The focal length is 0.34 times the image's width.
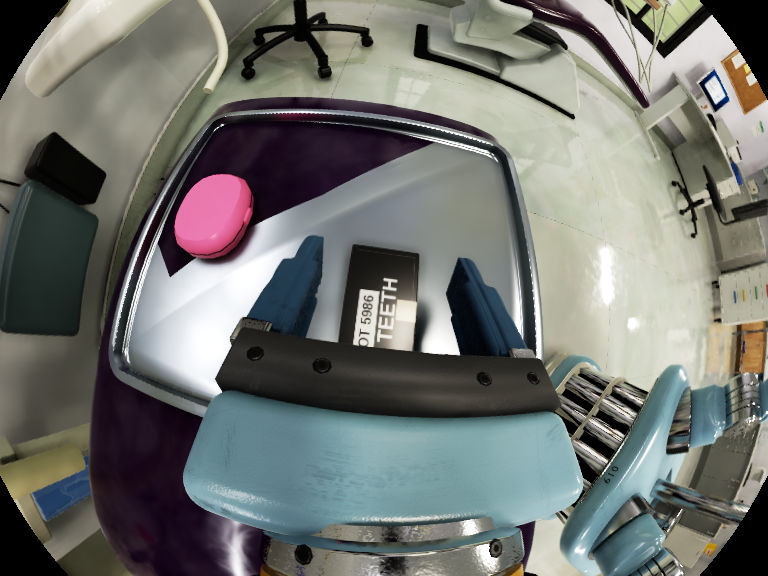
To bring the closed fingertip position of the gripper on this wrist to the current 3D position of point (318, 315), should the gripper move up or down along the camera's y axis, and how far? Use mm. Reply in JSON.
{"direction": "down", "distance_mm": 33}

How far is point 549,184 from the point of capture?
80.2 centimetres

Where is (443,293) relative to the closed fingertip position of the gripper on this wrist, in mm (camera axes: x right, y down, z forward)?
(44, 17, 45)

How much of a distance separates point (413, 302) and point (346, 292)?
0.05m

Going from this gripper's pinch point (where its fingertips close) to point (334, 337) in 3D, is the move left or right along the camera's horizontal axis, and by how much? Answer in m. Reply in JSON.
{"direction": "left", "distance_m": 0.038}

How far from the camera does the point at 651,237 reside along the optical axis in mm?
902

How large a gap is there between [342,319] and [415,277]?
0.06 metres

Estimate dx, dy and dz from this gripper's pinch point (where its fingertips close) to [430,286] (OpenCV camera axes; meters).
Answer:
(0.033, 0.012, 0.045)

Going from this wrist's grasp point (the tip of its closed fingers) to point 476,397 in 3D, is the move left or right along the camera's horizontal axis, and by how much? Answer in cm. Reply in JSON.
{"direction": "right", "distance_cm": 2.1}

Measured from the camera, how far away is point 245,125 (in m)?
0.23

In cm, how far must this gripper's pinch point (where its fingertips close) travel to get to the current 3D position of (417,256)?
4.2

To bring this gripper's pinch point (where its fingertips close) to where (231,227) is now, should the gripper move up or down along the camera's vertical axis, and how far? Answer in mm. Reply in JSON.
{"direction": "up", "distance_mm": 33}

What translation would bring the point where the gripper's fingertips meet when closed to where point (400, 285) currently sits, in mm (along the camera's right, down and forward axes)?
(9, 11, 25)

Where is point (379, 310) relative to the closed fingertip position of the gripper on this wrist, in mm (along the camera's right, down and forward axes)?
(-6, 28, 18)

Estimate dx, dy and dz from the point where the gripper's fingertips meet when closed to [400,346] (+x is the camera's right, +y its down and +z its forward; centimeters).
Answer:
(0.8, 5.1, 1.2)

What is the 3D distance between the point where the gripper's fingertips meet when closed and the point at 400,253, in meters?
0.04

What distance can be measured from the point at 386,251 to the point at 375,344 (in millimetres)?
67

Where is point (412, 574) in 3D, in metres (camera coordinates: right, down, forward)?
(0.004, 0.042, 0.020)

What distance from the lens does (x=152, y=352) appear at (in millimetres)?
149

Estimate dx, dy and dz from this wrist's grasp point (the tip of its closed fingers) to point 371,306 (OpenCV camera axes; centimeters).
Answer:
(-1.1, 2.5, 1.8)
